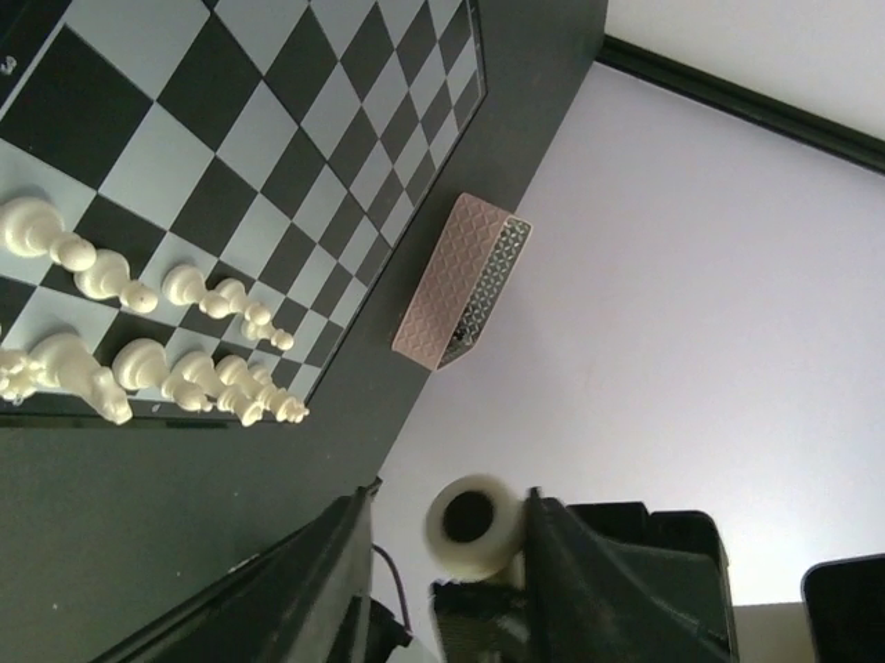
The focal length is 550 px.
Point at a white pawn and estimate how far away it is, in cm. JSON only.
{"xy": [32, 227], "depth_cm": 13.7}
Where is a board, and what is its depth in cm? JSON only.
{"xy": [263, 144], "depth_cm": 20.8}
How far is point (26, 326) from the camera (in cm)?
15.5
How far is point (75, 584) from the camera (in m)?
0.26
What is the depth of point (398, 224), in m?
0.37
